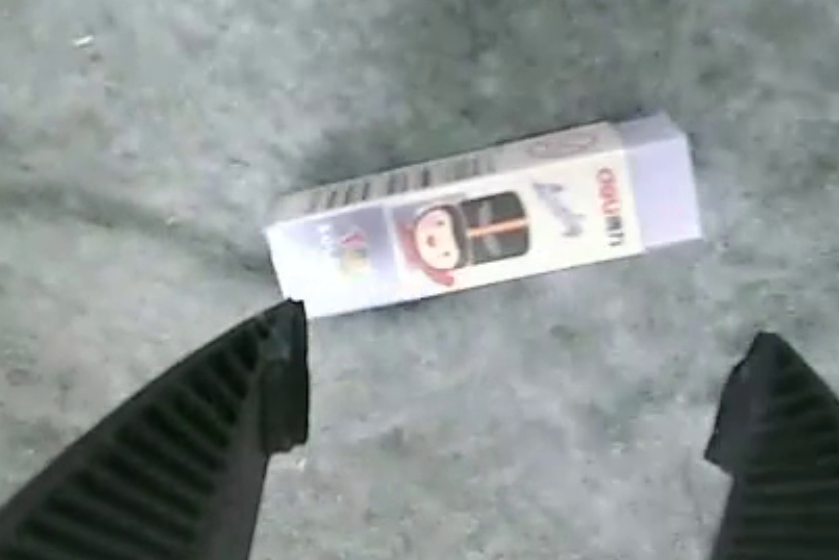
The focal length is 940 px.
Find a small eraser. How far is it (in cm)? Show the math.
Pixel: (586, 194)
Edges: (273, 258), (692, 173)
Apparent size = √((692 - 273)² + (258 - 173)²) = 428 px
Real size ≈ 6.5 cm
Distance = focal length · real size / apparent size = 940 · 6.5 / 428 = 14.3 cm
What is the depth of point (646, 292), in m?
0.16
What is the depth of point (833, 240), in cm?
15.1
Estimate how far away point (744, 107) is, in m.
0.14
